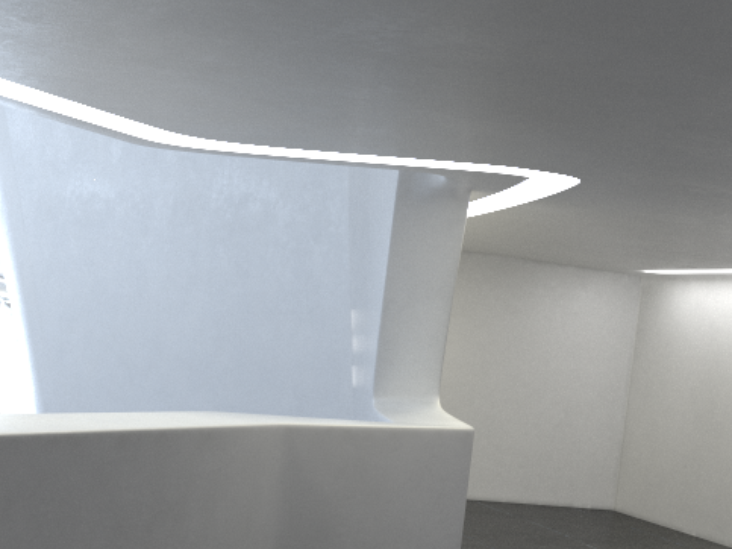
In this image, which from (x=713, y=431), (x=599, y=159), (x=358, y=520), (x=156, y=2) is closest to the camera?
(x=156, y=2)

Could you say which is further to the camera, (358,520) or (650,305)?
(650,305)

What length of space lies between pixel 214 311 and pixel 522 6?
42.6 feet

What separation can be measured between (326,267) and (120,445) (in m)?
8.44

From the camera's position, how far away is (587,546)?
17603mm

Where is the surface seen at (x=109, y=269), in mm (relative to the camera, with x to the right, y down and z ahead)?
(-3882, -88, 20225)

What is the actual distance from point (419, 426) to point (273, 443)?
5.35ft

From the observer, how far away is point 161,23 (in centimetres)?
638

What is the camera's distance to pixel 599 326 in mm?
22106

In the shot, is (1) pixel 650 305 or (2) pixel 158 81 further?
(1) pixel 650 305

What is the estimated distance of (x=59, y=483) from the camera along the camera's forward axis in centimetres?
802

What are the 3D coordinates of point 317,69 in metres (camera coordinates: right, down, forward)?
(-0.26, -1.08, 7.25)

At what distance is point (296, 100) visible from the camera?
8220mm

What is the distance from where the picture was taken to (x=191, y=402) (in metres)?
18.5

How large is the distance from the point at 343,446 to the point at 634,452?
11.7m

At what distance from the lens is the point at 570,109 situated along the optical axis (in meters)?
8.09

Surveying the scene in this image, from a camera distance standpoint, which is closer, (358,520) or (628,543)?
(358,520)

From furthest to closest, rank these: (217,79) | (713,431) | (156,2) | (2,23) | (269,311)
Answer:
(713,431) > (269,311) > (217,79) > (2,23) > (156,2)

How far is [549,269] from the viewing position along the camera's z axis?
21761 millimetres

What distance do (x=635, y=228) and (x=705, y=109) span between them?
701 cm

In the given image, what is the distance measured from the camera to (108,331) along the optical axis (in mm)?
20093

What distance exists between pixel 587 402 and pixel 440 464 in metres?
10.6

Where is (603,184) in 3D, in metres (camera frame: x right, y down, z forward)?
(1.91, -0.72, 11.18)
